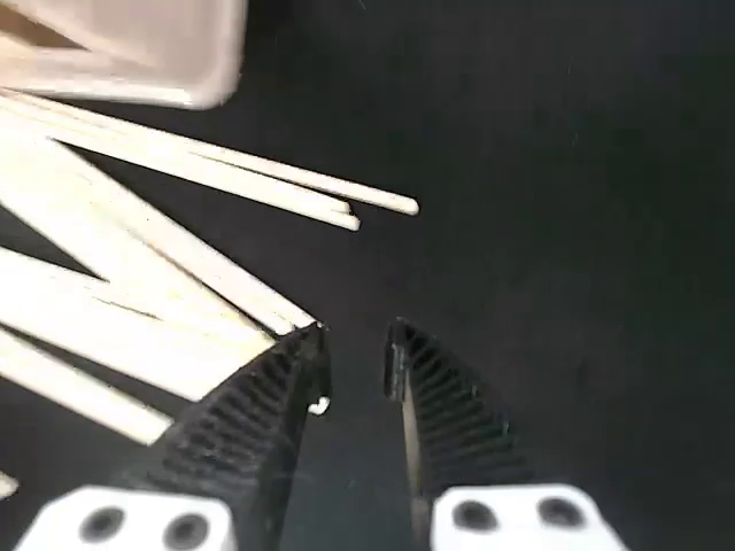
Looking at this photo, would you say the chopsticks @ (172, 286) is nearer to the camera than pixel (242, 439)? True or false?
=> false
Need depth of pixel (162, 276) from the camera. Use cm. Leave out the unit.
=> 24.6
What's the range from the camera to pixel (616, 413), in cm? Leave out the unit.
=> 24.6
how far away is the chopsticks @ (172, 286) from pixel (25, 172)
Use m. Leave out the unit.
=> 0.082
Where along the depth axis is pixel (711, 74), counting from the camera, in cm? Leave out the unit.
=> 22.5
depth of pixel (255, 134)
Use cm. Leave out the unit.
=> 23.8
